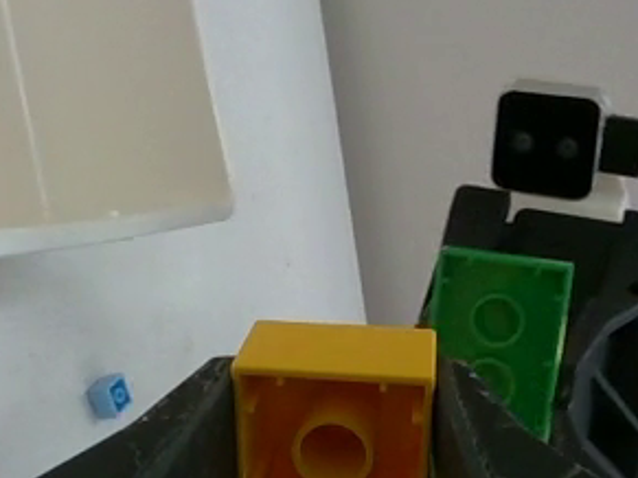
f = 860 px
Question: Which of the spot at pixel column 42, row 305 and the spot at pixel column 606, row 411 is at the greater distance from the camera?
Answer: spot at pixel column 42, row 305

Question: Which of the spot at pixel column 402, row 340 and the spot at pixel column 123, row 148 is at the greater distance from the camera?
Answer: spot at pixel column 123, row 148

Question: Which of the spot at pixel column 321, row 183 and the spot at pixel column 38, row 128 is at the greater distance from the camera?
Answer: spot at pixel column 321, row 183

Question: Estimate how far from the lens the spot at pixel column 187, row 36 is. Give it in meters. Number only.
Answer: 0.353

Question: I want to know how far the spot at pixel column 187, row 36 is from the spot at pixel column 606, row 411. Give it in meters. Number only.
Answer: 0.217

Question: If you stretched a string from the spot at pixel column 402, row 340 straight to the spot at pixel column 38, row 128, how long would it be, in meters? Number only.
Answer: 0.275

